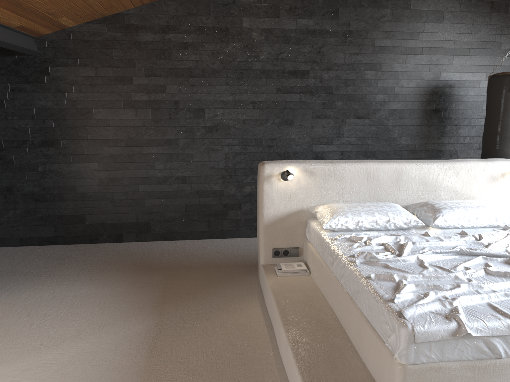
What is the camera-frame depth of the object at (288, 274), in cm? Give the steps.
Edges: (275, 270), (308, 270)
Real span across the view ≈ 28.2 cm
Span in pixels = 308 - 275 = 33 px
Focal length ≈ 440 px
Depth = focal length · real span / span in pixels = 440 · 28.2 / 33 = 376.0 cm
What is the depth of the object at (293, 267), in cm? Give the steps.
Edges: (281, 268), (306, 267)
Real span across the view ≈ 21.6 cm
Span in pixels = √((306 - 281)² + (268 - 267)²) = 25 px
Depth = focal length · real span / span in pixels = 440 · 21.6 / 25 = 380.2 cm
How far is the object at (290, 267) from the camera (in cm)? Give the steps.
Edges: (277, 268), (306, 267)
Real span across the view ≈ 24.2 cm
Span in pixels = √((306 - 277)² + (268 - 267)²) = 29 px
Depth = focal length · real span / span in pixels = 440 · 24.2 / 29 = 367.2 cm
